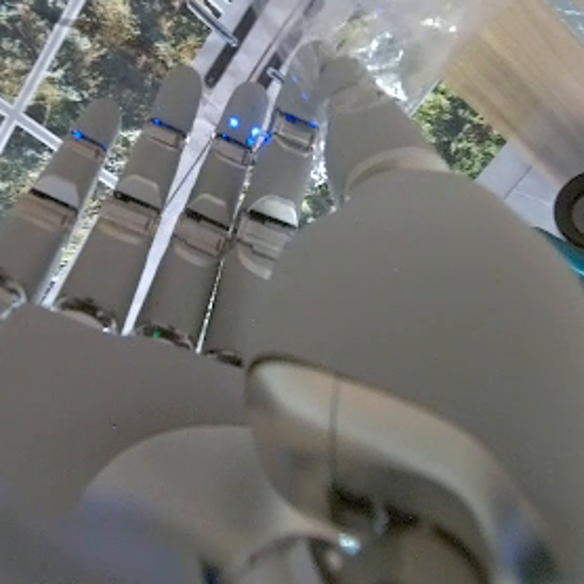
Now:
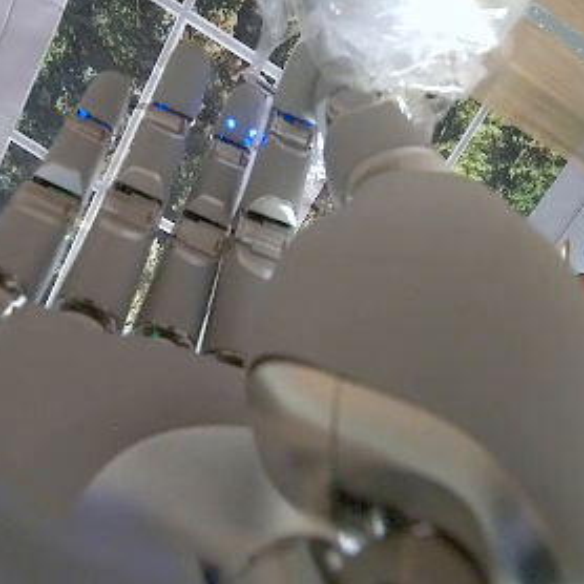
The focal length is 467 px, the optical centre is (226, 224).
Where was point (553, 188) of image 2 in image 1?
[489, 167]
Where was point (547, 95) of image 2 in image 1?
[505, 64]
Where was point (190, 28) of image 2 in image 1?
out of view
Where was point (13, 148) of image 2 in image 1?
out of view
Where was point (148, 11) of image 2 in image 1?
out of view
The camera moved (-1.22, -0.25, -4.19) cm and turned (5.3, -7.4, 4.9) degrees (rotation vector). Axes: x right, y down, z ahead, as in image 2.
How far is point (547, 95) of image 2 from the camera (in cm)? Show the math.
In image 1: (505, 64)
Lens distortion: small, but non-square pixels can throw off triangulation
Depth ≈ 35.3 cm
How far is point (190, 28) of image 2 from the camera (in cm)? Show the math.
In image 1: out of view, so can't triangulate
Depth ≈ 49.3 cm
